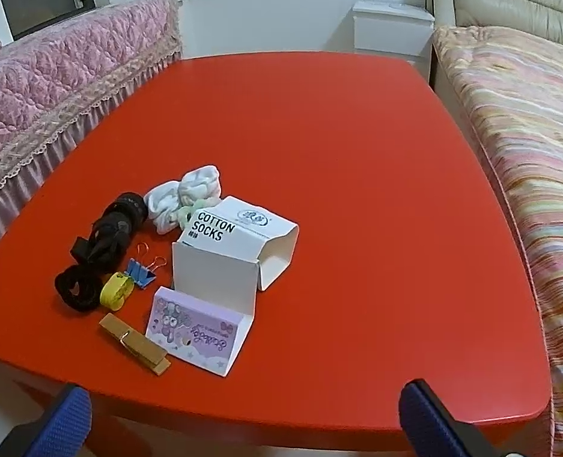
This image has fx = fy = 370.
**Depth of the yellow tape roll from the viewer? If something is missing from the image, reply "N/A".**
24.5 centimetres

**Locate the red table with one point. If something is missing from the image, reply "N/A".**
363,151

**which is deeper pixel 139,278 or the purple cartoon card box
If something is missing from the image, reply "N/A".**
pixel 139,278

**Looking at this photo, is the wooden clothespin or pixel 545,251 farther from where the picture was taken? If something is missing from the image, reply "N/A".**
pixel 545,251

**What's the depth to pixel 149,224?**
32.8 centimetres

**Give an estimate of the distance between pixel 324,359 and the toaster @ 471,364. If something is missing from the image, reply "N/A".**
N/A

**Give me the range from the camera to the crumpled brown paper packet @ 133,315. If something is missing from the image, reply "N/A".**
N/A

**Could you tell me how far apart pixel 526,310 and pixel 351,218 really are?**
16.9 centimetres

